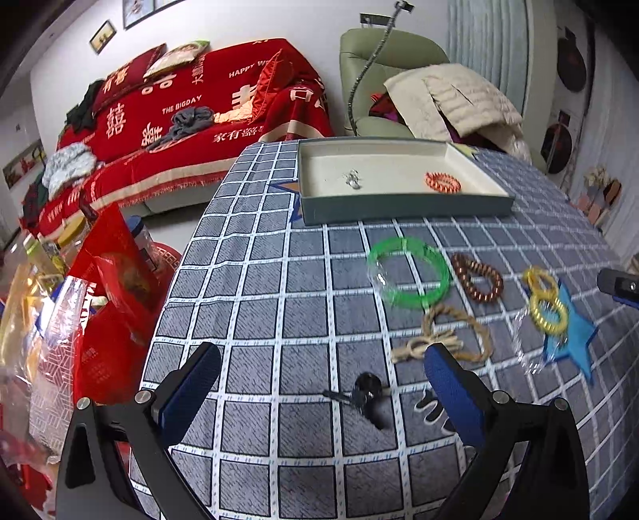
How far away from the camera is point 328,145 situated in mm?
391

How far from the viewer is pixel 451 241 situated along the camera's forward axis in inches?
9.52

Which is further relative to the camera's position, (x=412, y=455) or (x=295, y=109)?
(x=295, y=109)

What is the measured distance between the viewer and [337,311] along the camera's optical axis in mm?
191

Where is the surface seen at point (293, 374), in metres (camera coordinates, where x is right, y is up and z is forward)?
(-0.020, -0.068, 0.158)

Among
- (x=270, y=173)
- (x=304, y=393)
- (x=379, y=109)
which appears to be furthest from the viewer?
(x=379, y=109)

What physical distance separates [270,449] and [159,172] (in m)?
1.266

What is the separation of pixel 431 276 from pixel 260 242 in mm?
173

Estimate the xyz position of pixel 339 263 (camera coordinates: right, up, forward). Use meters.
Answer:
(0.016, 0.010, 0.226)

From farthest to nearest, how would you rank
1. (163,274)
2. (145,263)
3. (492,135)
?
(492,135), (163,274), (145,263)

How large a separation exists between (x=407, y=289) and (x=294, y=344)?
0.105 metres

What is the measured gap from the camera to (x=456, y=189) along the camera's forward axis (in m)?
0.300

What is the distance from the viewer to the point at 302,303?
0.198m

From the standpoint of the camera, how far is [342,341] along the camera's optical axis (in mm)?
173

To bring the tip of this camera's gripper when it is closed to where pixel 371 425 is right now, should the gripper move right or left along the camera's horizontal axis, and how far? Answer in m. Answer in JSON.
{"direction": "right", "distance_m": 0.031}

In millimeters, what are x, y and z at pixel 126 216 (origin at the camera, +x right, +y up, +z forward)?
(-1170, 344, 1102)

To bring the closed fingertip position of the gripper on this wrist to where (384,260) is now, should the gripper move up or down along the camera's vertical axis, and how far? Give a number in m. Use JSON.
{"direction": "up", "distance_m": 0.048}

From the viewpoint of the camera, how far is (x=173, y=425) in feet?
0.195

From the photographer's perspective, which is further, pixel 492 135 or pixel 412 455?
pixel 492 135

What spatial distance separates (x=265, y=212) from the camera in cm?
28.8

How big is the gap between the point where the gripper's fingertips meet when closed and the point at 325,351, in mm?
44

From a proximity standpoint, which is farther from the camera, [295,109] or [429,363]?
[295,109]

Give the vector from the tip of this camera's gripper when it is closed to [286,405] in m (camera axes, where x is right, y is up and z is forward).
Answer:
(-0.023, -0.050, 0.012)

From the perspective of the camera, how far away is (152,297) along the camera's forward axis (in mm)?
437

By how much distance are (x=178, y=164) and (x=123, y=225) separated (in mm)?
764

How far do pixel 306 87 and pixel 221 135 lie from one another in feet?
1.421

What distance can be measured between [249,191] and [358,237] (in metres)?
0.179
